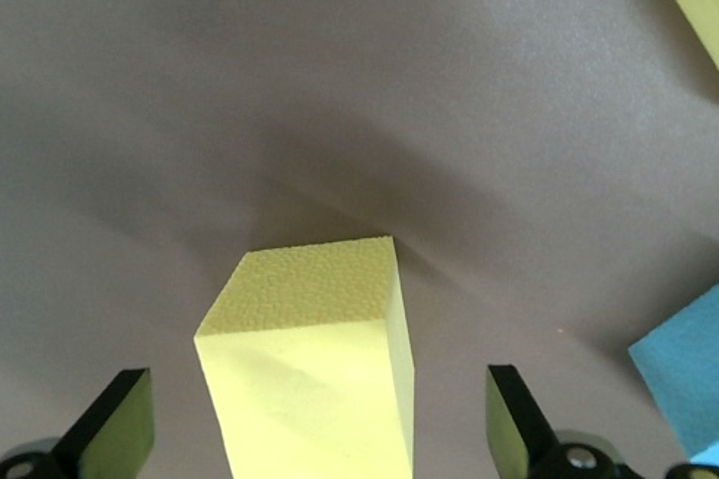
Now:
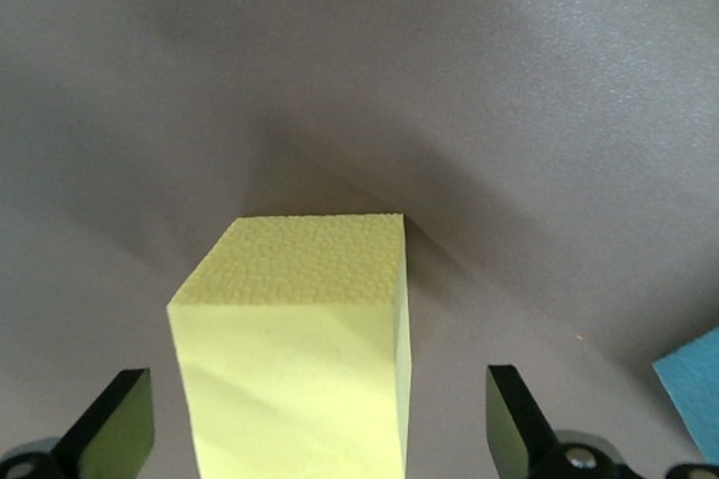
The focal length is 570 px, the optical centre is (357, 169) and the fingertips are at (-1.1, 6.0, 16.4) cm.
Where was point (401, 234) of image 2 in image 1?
[391, 254]
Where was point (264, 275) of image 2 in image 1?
[274, 302]
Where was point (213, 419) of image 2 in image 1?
[241, 432]
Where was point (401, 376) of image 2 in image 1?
[400, 381]
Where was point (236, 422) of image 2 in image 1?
[262, 432]
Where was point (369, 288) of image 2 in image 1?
[363, 306]
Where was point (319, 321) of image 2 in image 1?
[323, 339]
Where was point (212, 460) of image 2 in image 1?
[243, 467]
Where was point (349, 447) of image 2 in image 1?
[361, 446]
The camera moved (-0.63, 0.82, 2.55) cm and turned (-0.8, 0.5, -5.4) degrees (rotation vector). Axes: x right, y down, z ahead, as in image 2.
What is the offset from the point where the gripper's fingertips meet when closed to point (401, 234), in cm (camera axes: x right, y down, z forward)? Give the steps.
Match in image 1: (391, 254)
Lens distortion: small
Corrected for the turn = (391, 254) rotated by (0.8, -0.5, 5.4) degrees = (378, 248)
Shift in x = 378 − 401 = -23 px
Pixels from centre = 378 − 357 = 21 px
Depth = (focal length × move right − pixels from centre × move ahead) / shift = (570 × (-0.63) − 21 × 2.55) / (-23) = (-359.1 − 53.55) / (-23) = -412.65 / (-23) = 17.9 cm
Right of the camera = (x − centre x) × depth / focal length = (401 − 357) × 17.9 / 570 = 1.4 cm
Down from the camera = (y − centre y) × depth / focal length = (234 − 169) × 17.9 / 570 = 2.0 cm
From the fingertips = (right, down, depth) − fingertips = (1.4, 2.0, 17.9) − (-1.1, 6.0, 16.4) = (2.5, -4.0, 1.5) cm
Between the fingers? no
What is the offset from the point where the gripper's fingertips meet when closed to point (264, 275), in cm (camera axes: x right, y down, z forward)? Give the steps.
Match in image 1: (274, 302)
Lens distortion: small
Corrected for the turn = (274, 302) rotated by (0.8, -0.5, 5.4) degrees = (257, 285)
Shift in y = 285 − 275 = 10 px
Pixels from centre = 285 − 169 = 116 px
Depth = (focal length × move down − pixels from centre × move ahead) / shift = (570 × 0.82 − 116 × 2.55) / 10 = (467.4 − 295.8) / 10 = 171.6 / 10 = 17.2 cm
Right of the camera = (x − centre x) × depth / focal length = (264 − 357) × 17.2 / 570 = -2.8 cm
Down from the camera = (y − centre y) × depth / focal length = (275 − 169) × 17.2 / 570 = 3.2 cm
From the fingertips = (right, down, depth) − fingertips = (-2.8, 3.2, 17.2) − (-1.1, 6.0, 16.4) = (-1.7, -2.8, 0.8) cm
Between the fingers? no
